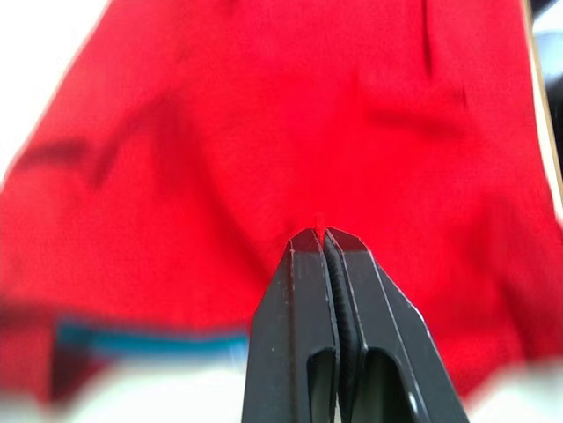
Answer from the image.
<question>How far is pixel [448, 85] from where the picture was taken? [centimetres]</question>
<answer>15.3</answer>
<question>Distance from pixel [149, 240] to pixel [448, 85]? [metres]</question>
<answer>0.140</answer>
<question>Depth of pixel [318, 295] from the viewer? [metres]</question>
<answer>0.064</answer>
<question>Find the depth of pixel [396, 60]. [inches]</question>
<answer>6.0</answer>
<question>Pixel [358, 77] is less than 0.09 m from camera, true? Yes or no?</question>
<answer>No</answer>
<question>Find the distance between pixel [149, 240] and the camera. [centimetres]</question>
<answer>11.4</answer>
